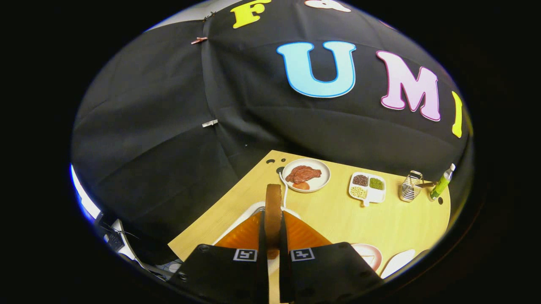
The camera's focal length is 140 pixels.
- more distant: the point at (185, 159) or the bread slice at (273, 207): The point at (185, 159).
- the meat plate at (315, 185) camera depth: 0.523 m.
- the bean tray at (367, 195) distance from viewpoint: 0.406 m.
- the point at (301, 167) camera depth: 0.612 m.
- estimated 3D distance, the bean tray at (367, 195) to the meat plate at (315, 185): 0.213 m.
